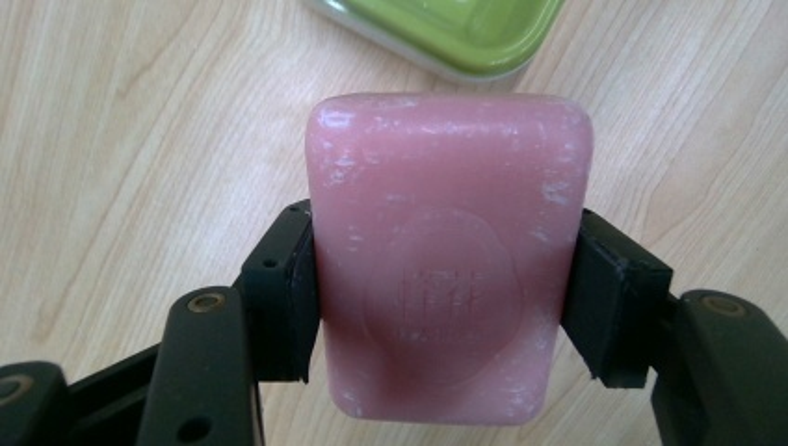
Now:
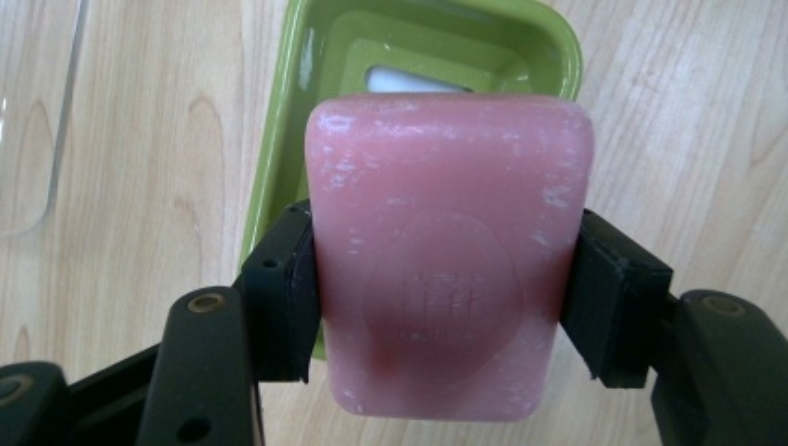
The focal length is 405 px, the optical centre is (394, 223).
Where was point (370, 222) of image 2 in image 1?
moved
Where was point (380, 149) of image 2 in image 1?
moved
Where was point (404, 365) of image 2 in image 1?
moved
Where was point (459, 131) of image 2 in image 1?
moved
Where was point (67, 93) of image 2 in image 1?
out of view
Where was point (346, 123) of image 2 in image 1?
moved
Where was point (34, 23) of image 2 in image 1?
out of view
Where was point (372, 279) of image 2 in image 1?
moved
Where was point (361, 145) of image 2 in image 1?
moved
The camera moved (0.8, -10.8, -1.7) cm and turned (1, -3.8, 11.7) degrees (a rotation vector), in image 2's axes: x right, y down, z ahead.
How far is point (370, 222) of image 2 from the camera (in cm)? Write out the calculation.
Match in image 1: it moved, so can't triangulate
Depth ≈ 7.5 cm
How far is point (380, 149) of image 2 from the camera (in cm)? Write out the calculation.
Match in image 1: it moved, so can't triangulate
Depth ≈ 7.0 cm
